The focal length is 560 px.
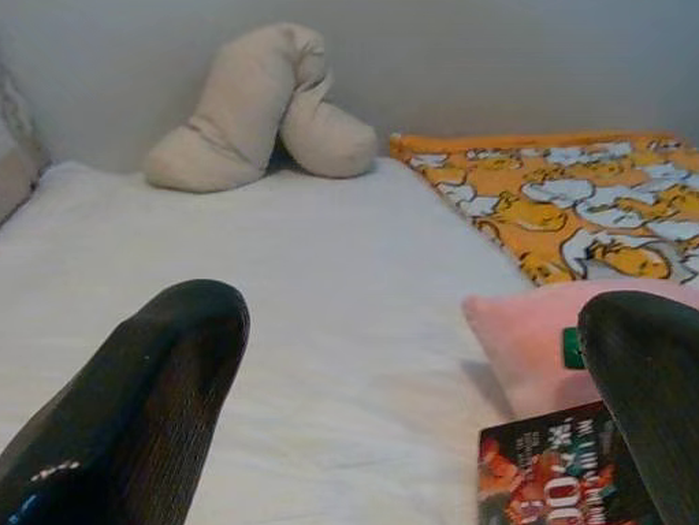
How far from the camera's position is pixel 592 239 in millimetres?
820

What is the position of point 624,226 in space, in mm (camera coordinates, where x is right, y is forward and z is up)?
(433, 860, 57)

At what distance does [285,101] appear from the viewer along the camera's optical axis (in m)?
1.079

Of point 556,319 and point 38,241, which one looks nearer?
point 556,319

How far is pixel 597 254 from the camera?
773 mm

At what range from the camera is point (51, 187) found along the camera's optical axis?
106.5 cm

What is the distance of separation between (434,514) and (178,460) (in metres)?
0.375

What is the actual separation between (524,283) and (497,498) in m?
0.401

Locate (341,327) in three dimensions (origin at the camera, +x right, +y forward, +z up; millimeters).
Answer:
(-10, 637, -74)

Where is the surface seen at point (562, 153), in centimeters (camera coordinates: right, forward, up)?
(47.5, 122.1, 24.3)

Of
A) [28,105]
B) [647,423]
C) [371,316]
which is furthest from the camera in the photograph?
[28,105]

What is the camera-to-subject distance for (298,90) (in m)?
1.089

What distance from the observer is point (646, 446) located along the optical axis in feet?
0.278

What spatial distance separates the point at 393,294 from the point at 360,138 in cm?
48.8

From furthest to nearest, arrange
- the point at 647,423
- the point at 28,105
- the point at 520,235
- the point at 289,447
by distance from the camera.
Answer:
the point at 28,105 > the point at 520,235 > the point at 289,447 > the point at 647,423

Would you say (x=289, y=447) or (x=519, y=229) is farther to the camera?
(x=519, y=229)

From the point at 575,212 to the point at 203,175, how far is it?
661mm

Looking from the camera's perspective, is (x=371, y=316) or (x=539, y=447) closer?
(x=539, y=447)

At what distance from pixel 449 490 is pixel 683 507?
37.7 centimetres

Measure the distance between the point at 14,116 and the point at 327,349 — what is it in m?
0.822

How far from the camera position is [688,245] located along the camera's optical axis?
795 mm

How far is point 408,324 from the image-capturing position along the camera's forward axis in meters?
0.638

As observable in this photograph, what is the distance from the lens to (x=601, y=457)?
32.9cm
